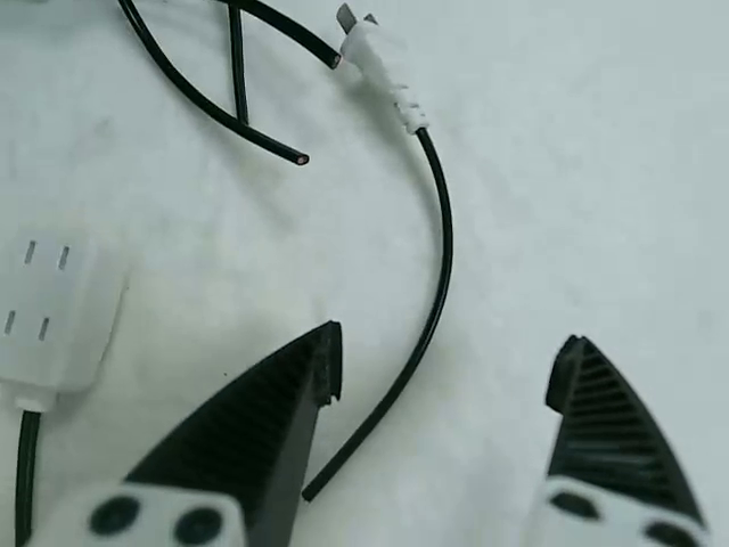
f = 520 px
[request] i need the depth for the spot at (529, 235)
[reply] Roughly 16.7 centimeters.
[request] Could you check which is nearer to the camera, the spot at (236, 141) or the spot at (614, 421)?
[reply] The spot at (614, 421) sits closer.
[request] What is the Euclidean distance between the spot at (614, 421) and the spot at (27, 481)?
[reply] About 16.6 centimeters.
[request] Let me know the depth of the spot at (286, 178).
[reply] It's 18.1 centimeters away.
[request] Has the spot at (673, 256) got more than 20 centimeters of space between it and the camera?
[reply] no
[request] Need to know the nearer one: the spot at (27, 481) or the spot at (145, 190).
[reply] The spot at (27, 481), it seems.
